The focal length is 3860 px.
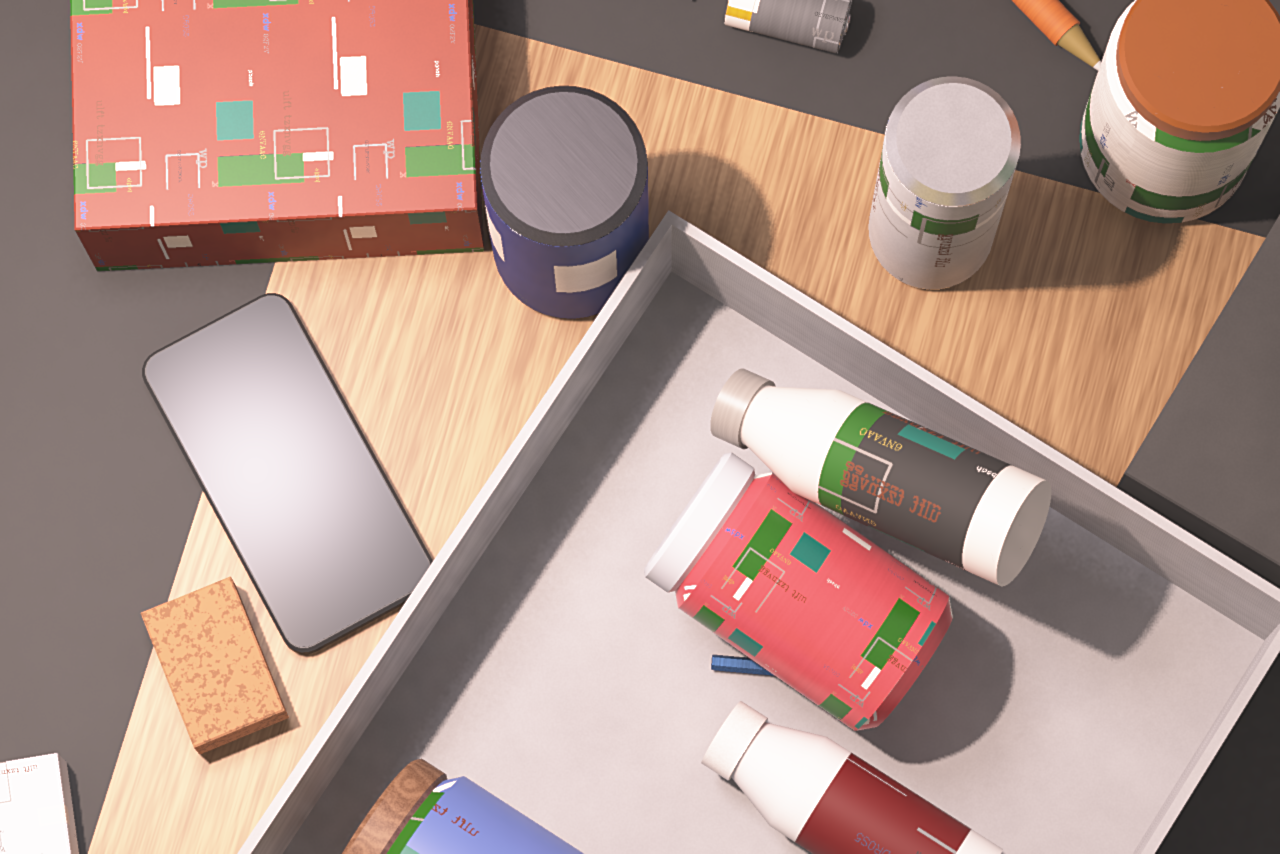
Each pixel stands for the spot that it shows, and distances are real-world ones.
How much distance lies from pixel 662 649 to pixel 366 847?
166mm

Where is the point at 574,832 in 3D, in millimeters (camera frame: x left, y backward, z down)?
(27, -1577, 166)

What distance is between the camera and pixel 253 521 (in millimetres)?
1602

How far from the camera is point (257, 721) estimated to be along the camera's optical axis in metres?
1.571

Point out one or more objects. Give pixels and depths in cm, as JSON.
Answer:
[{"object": "box", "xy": [214, 665], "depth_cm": 157.5}]

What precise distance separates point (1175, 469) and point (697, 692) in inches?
8.52

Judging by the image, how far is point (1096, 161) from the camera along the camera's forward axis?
161.1 centimetres

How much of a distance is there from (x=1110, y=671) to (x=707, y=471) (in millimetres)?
186

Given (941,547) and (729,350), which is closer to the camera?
(941,547)

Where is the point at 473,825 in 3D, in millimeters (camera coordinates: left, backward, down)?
(65, -1503, 155)

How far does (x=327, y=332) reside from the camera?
1.628 metres

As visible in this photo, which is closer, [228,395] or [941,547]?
[941,547]

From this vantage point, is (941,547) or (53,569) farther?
(53,569)

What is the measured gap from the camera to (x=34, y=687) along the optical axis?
1.595 m

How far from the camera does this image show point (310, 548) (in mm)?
1599

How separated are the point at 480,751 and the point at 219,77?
0.297m

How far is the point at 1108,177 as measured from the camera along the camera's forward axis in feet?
5.279

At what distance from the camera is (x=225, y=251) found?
63.55 inches
